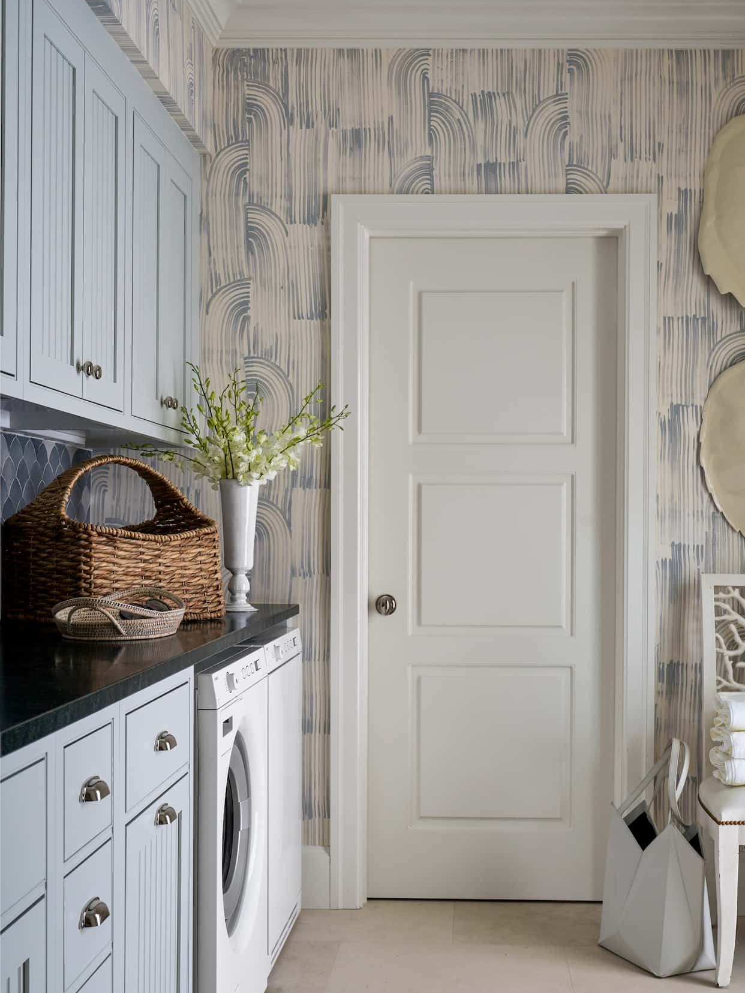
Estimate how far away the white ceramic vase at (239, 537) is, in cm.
259.4
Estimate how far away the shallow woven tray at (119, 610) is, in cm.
181.6
